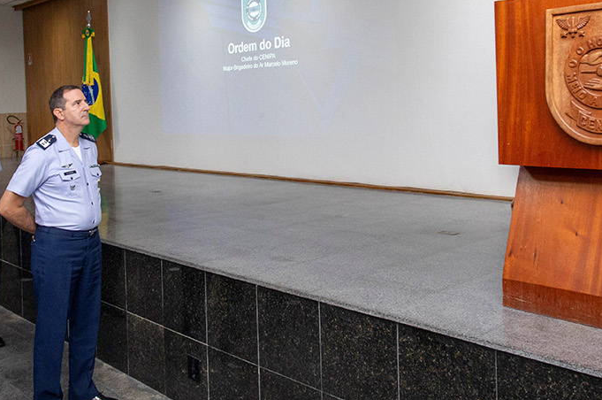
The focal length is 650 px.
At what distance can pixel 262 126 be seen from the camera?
778cm

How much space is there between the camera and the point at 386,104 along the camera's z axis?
6.55m

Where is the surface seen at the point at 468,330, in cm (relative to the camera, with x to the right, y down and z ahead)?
(53, 42, 231)

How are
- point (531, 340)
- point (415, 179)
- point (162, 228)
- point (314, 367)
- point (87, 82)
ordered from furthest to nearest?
point (87, 82) > point (415, 179) > point (162, 228) > point (314, 367) > point (531, 340)

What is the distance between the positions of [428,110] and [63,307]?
13.9 feet

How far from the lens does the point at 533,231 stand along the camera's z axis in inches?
98.7

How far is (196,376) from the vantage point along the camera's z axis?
3236 mm

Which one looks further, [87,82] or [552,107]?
[87,82]

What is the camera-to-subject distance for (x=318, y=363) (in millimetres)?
2679

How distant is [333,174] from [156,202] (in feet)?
7.00

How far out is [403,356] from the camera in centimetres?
243

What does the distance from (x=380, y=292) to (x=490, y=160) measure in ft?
11.4

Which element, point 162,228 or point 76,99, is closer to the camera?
point 76,99

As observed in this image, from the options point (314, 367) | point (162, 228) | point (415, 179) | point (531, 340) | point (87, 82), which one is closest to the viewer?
point (531, 340)

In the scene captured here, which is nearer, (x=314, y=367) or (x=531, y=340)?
(x=531, y=340)

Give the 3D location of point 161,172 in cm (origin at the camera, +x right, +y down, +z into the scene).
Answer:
(-197, -39, 893)

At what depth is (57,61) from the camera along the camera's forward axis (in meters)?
10.7

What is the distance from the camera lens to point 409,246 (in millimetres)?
3873

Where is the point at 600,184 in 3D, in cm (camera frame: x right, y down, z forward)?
(97, -6, 236)

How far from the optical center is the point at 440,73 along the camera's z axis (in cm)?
614

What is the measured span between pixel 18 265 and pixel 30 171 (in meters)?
2.21

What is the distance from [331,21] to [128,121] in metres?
4.19

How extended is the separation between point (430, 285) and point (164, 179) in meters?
5.53
